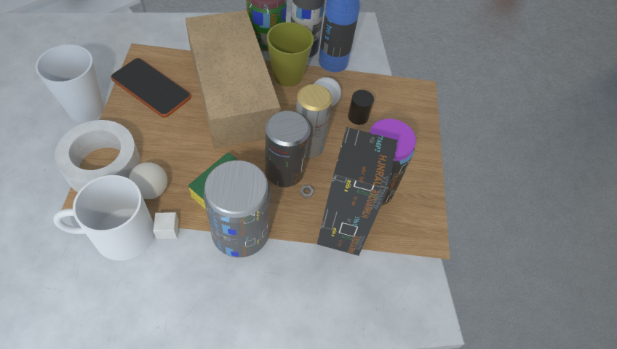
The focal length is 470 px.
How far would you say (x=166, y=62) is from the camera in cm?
90.0

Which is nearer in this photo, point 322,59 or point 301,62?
point 301,62

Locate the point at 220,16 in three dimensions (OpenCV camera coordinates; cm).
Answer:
(-16.1, -28.9, 86.3)

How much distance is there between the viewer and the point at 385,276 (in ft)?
2.326

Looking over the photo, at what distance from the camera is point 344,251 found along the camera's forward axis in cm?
71.9

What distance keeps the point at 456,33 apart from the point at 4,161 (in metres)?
1.944

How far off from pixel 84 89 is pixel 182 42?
0.822 feet

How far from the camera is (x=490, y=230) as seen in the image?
1.640 meters

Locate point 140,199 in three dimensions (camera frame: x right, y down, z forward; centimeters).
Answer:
(-22.6, 3.4, 63.4)

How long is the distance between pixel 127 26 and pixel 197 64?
10.11 inches

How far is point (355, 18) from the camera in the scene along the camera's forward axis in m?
0.827

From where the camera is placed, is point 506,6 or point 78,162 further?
point 506,6

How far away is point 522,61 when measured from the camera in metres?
2.115

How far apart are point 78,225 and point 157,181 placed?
0.452 feet

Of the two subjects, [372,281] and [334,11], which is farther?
[334,11]

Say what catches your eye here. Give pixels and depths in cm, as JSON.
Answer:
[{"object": "cup", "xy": [76, 90], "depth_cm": 74.0}, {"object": "cylinder", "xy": [360, 107], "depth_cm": 81.7}, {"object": "nut", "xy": [308, 189], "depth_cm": 77.0}, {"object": "block", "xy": [166, 225], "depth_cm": 68.8}]

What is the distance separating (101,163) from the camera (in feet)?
2.524

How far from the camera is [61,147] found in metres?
0.724
